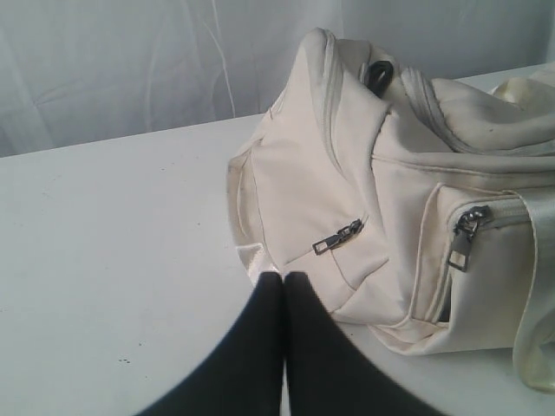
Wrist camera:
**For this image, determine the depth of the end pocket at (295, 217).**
Roughly 35.8 centimetres.

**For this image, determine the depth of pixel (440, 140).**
Roughly 24.9 centimetres.

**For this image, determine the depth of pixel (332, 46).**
Roughly 32.9 centimetres.

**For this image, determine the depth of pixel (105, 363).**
Roughly 32.3 centimetres.

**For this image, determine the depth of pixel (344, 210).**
Roughly 33.2 centimetres.

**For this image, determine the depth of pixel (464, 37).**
Roughly 82.6 centimetres.

